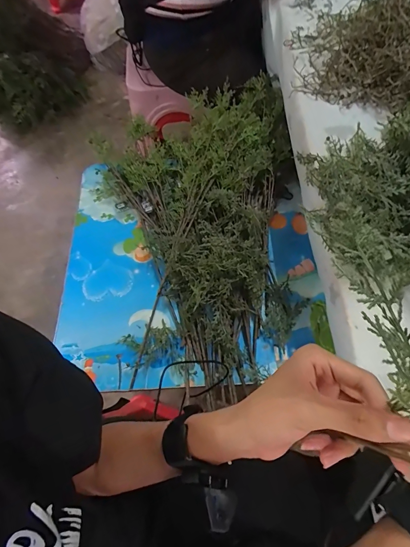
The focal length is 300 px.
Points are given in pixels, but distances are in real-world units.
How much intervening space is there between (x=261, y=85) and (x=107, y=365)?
0.784 m

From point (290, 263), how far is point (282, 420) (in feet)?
1.653

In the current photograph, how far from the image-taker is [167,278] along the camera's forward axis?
622mm

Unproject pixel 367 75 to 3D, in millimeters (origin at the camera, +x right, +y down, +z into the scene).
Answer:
(314, -382, 568)

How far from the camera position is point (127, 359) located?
0.612 m

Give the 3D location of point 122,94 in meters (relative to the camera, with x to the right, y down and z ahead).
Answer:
(-0.446, -0.966, 1.636)

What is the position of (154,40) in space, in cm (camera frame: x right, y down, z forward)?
(-14.4, -67.2, 87.0)

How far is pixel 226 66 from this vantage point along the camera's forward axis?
0.865 metres

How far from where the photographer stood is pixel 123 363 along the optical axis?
1.994 feet

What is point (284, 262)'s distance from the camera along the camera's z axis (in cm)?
67.4

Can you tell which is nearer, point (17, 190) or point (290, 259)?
point (290, 259)

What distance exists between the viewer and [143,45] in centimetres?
92.7

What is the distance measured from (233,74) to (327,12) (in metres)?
0.289

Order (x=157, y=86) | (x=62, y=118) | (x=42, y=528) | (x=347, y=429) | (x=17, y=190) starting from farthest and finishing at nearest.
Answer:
(x=62, y=118), (x=17, y=190), (x=157, y=86), (x=42, y=528), (x=347, y=429)

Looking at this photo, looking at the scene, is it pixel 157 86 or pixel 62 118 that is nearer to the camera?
pixel 157 86

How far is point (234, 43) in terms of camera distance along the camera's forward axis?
2.720 ft

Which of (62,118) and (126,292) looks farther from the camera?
(62,118)

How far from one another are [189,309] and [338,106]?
0.496m

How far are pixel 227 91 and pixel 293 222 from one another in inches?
16.20

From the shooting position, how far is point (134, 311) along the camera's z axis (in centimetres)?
65.9

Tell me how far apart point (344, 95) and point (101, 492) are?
76.4 centimetres

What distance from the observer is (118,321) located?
65.5 cm

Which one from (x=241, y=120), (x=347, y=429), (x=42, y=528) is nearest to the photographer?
(x=347, y=429)
